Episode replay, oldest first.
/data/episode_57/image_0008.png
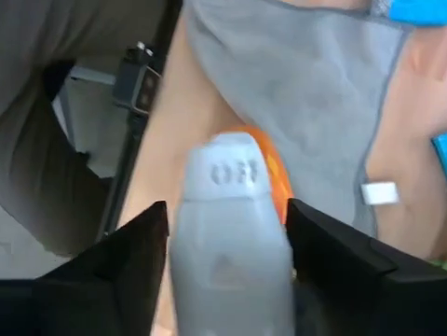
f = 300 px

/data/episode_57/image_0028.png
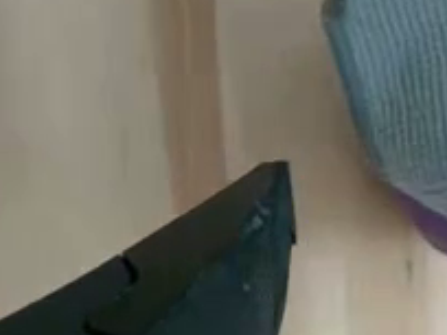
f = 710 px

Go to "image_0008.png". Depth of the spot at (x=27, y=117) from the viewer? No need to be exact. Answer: 57 centimetres
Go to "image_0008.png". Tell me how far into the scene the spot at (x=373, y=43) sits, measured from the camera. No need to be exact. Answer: 29 centimetres
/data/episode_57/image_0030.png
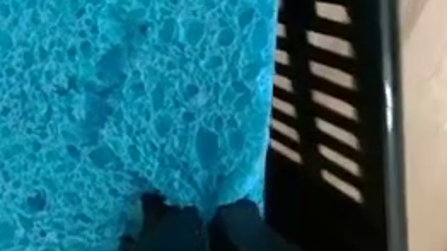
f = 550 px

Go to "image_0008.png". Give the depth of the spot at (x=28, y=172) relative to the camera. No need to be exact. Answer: 58 centimetres
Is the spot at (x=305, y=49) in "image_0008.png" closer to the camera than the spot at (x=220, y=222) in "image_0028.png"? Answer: No
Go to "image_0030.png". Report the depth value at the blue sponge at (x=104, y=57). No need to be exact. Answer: 10 centimetres
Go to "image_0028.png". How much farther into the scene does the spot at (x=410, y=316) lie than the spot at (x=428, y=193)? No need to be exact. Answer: 12 centimetres
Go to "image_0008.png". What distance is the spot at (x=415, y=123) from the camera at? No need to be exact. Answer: 31 centimetres
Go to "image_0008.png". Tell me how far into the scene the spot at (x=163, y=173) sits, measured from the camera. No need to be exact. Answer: 34 centimetres
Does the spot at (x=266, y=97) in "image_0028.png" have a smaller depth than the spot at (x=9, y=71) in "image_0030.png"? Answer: No
